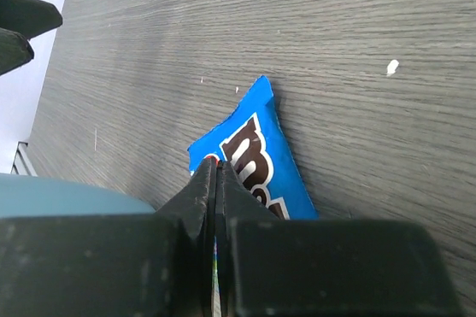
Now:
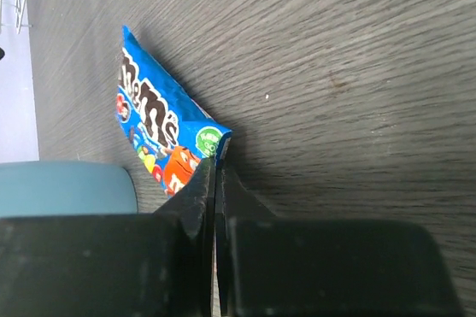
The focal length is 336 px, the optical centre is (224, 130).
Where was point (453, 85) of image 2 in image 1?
out of view
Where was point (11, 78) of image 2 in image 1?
out of view
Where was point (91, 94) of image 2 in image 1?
[142, 85]
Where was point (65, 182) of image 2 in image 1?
hidden
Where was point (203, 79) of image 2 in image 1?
hidden
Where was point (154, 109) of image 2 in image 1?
hidden
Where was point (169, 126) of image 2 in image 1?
hidden
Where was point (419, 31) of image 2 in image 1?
out of view
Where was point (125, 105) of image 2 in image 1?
hidden
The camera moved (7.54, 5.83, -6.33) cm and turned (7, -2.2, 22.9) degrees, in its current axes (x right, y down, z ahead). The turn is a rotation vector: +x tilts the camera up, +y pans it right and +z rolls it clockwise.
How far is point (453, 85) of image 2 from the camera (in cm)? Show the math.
In image 1: out of view, so can't triangulate
Estimated depth ≈ 8.2 cm
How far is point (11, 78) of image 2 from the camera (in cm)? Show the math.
In image 1: out of view, so can't triangulate
Estimated depth ≈ 65.9 cm
